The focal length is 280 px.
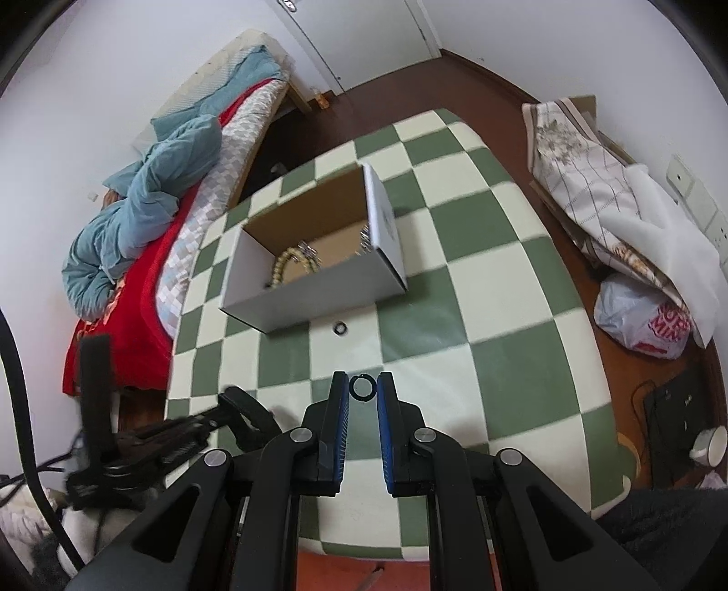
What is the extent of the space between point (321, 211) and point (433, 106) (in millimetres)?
1344

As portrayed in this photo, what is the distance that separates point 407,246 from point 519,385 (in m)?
0.17

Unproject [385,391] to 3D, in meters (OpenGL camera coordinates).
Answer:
(0.009, -0.031, -0.102)

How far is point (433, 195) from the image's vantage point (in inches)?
11.65

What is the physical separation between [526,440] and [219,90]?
2468mm

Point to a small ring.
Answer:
(340, 328)

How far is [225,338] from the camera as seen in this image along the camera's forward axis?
1.169 ft

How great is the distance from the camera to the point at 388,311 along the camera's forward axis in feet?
0.85

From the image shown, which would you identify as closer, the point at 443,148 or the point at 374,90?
the point at 443,148

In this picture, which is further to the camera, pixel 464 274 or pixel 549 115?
pixel 549 115

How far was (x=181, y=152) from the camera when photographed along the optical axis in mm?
539

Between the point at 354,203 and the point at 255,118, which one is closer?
the point at 354,203

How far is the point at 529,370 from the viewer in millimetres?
183

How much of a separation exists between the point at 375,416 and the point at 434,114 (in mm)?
450

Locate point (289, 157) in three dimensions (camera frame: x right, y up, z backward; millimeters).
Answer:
(-458, 959, -1539)

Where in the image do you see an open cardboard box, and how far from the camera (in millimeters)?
(319, 291), 248 millimeters

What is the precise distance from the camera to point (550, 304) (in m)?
0.19

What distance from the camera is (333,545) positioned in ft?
0.60

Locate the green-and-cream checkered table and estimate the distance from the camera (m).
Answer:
(492, 254), 0.236 m

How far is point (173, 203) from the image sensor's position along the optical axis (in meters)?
0.58
